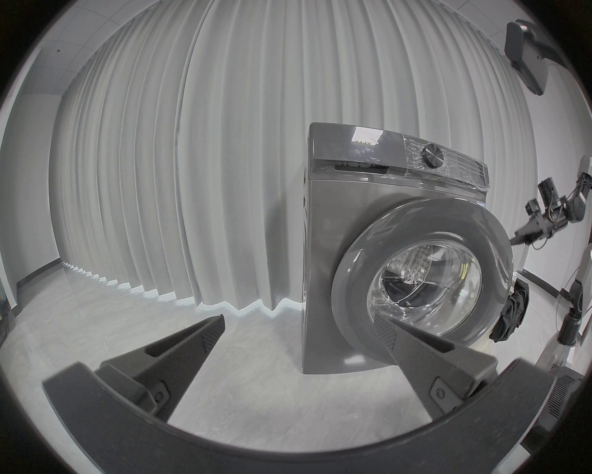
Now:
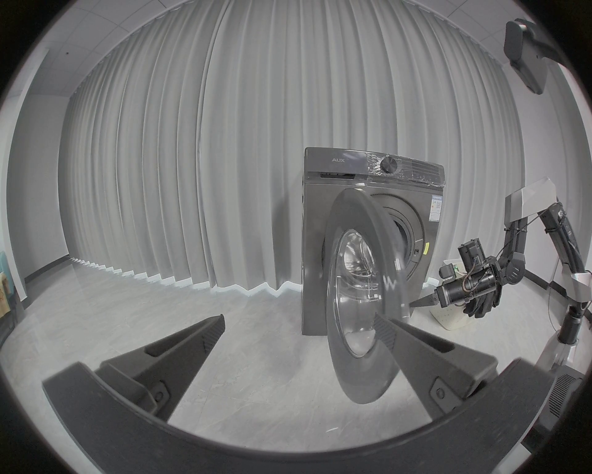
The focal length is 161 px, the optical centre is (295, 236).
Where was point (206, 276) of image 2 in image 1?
[190, 291]
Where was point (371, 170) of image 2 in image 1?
[411, 161]
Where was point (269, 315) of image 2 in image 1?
[262, 344]
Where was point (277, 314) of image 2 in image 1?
[272, 343]
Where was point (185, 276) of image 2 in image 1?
[168, 290]
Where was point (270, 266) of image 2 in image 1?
[264, 281]
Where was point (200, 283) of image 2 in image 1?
[184, 298]
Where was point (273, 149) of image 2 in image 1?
[267, 138]
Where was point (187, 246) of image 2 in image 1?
[168, 256]
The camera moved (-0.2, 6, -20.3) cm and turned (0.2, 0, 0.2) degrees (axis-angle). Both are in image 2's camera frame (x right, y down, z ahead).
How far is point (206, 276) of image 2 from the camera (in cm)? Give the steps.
Same point in image 1: (190, 291)
Lens distortion: too large to triangulate
Depth ≈ 110.9 cm
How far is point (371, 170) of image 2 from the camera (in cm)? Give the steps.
Same point in image 1: (411, 161)
Lens distortion: too large to triangulate
Depth ≈ 49.8 cm
